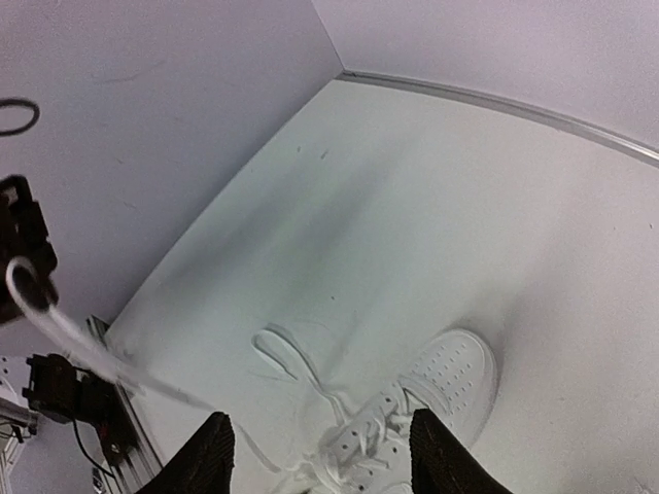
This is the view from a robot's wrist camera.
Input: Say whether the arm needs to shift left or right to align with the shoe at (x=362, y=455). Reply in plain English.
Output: Measured against the claw, the shoe at (x=362, y=455) lies right.
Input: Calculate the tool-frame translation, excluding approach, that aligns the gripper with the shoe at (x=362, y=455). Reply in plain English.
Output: The in-plane displacement from the gripper axis to the shoe at (x=362, y=455) amounts to 1.1 in to the right and 5.9 in down.
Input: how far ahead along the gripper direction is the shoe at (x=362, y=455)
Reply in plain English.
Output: In the gripper's forward direction, the gap from the tips to the shoe at (x=362, y=455) measures 3.0 in.
